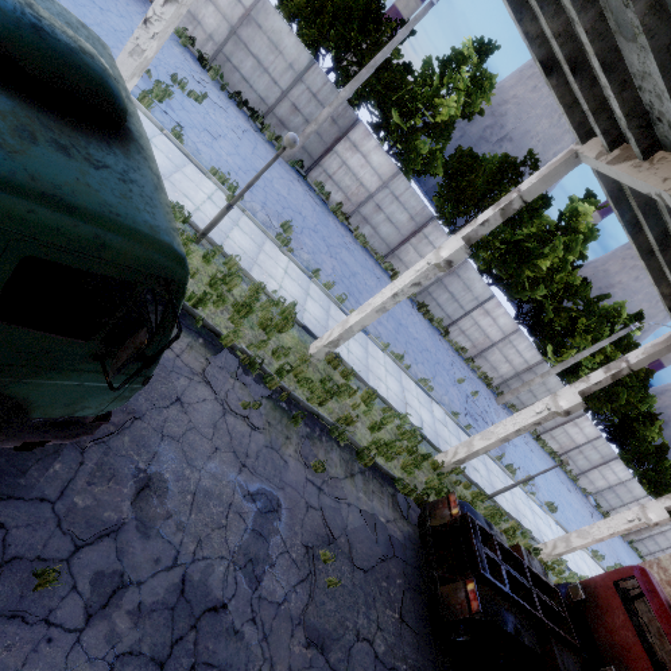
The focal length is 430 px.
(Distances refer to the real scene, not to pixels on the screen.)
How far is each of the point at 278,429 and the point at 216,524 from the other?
106 inches

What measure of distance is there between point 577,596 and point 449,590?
6.02 metres

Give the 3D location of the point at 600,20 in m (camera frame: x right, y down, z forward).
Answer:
(3.66, -4.32, 6.12)

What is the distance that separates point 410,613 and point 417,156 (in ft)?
72.3

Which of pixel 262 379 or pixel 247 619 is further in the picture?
pixel 262 379

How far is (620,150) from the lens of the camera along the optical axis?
25.3ft

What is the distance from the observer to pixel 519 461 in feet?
75.8

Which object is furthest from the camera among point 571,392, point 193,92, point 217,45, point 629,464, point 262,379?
point 629,464

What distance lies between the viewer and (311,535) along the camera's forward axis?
778 centimetres

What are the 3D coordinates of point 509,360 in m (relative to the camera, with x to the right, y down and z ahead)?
(11.35, 1.67, 27.61)

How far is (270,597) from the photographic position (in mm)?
6342

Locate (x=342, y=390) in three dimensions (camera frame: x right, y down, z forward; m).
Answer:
(0.21, 1.48, 11.44)

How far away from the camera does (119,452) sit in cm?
595

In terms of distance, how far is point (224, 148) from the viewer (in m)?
15.8

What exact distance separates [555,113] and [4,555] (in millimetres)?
95879

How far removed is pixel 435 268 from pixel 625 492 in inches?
1387

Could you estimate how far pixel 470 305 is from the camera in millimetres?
25639

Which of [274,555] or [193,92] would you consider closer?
[274,555]

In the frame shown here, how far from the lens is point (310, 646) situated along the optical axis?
20.9 ft

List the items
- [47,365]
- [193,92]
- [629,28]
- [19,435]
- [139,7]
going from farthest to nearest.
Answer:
[139,7] → [193,92] → [629,28] → [19,435] → [47,365]

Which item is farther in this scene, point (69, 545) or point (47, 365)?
point (69, 545)

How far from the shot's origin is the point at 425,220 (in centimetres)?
2313

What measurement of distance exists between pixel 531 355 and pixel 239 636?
25923 mm
